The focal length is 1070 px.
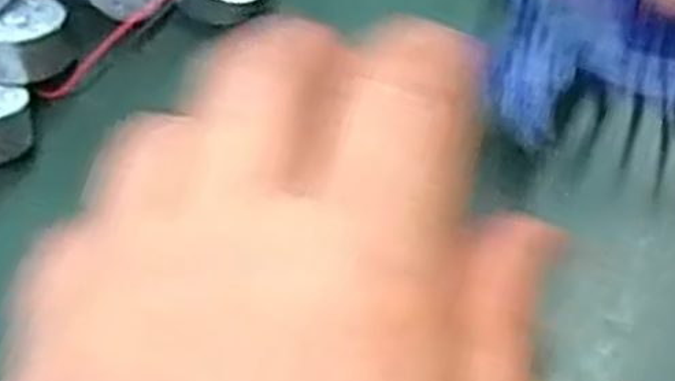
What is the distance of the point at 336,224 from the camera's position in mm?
152

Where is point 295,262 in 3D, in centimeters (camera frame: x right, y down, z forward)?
(-0.6, 1.0, 14.9)

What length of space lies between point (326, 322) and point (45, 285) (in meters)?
0.056

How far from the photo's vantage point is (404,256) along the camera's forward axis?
0.149 meters

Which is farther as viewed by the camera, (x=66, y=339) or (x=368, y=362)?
(x=66, y=339)

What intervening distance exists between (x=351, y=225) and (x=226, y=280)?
1.9 centimetres

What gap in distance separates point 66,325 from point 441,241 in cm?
5.8

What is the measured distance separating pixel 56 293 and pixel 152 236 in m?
0.021

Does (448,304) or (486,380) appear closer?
(448,304)

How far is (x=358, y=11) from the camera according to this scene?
28.1cm

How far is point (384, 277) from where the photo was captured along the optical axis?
5.79 inches

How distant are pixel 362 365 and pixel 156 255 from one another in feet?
0.120

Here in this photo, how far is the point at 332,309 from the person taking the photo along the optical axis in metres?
0.144

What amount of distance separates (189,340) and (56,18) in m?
0.152

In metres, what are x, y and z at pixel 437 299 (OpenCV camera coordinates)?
(0.014, 0.015, 0.148)

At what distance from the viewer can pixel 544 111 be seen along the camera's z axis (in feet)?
0.767

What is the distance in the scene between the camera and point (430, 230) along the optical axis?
152mm

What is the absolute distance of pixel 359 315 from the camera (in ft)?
0.474

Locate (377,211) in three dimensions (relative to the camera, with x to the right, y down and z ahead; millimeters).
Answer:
(6, 3, 152)

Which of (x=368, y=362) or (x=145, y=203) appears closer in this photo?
(x=368, y=362)

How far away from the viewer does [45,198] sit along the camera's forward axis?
281mm
